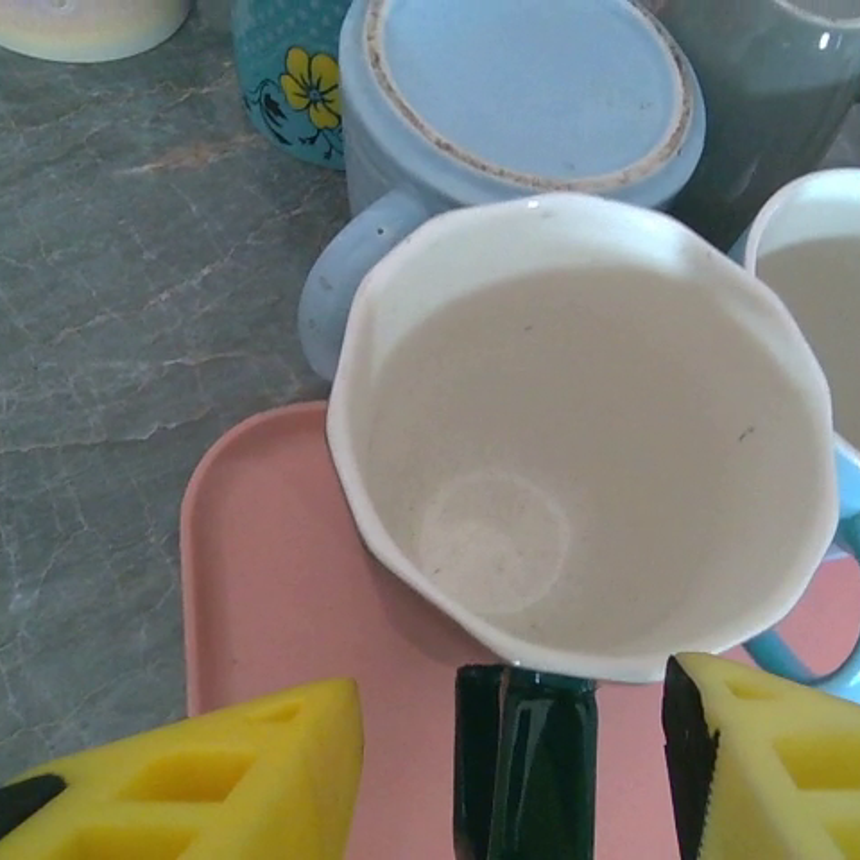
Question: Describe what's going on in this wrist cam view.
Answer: Yellow gripper fingers point at a group of mugs on a grey, marble-patterned surface. An open mug with a pale interior and a wavy rim is in front, partly over a pink tray, with a light blue mug turned upside down behind it. More cups and a teal item with a yellow flower sit around the edges.

Question: how far do I still have to push forward to be even with the upturned blue mug at column 520, row 81
(Unit: centimetres) Tell me briefly.
Answer: Still 13.8 centimetres.

Question: What's the vertical misalignment between the gripper heading and the upturned blue mug at column 520, row 81, seen in the wrist cam (centimetres)? Tell me briefly.
Answer: It's 7.5 centimetres up.

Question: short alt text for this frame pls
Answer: Gripper approaching mugs on a countertop

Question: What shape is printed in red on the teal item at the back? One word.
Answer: The shape is yellow, not red: flower

